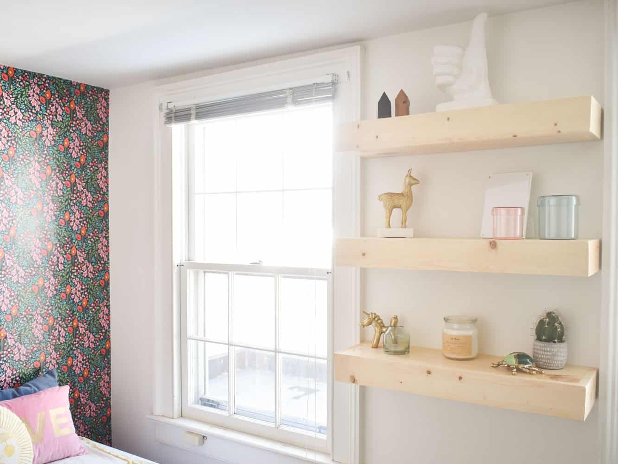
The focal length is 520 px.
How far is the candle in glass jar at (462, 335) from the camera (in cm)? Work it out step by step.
Edges: (459, 315), (459, 360)
Actual size ≈ 16.8 cm
Apparent size = 360 - 315 = 45 px
Depth = focal length · actual size / apparent size = 520 · 16.8 / 45 = 194.1 cm
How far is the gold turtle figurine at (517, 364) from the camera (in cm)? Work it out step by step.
Edges: (491, 366), (538, 367)
Actual size ≈ 16.2 cm
Apparent size = √((538 - 491)² + (367 - 366)²) = 47 px
Depth = focal length · actual size / apparent size = 520 · 16.2 / 47 = 179.2 cm
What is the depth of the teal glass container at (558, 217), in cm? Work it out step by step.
Edges: (558, 194), (558, 239)
Actual size ≈ 15.2 cm
Apparent size = 239 - 194 = 45 px
Depth = focal length · actual size / apparent size = 520 · 15.2 / 45 = 175.6 cm
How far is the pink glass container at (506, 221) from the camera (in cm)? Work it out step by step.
Edges: (492, 223), (524, 223)
Actual size ≈ 11.3 cm
Apparent size = 524 - 492 = 32 px
Depth = focal length · actual size / apparent size = 520 · 11.3 / 32 = 183.6 cm
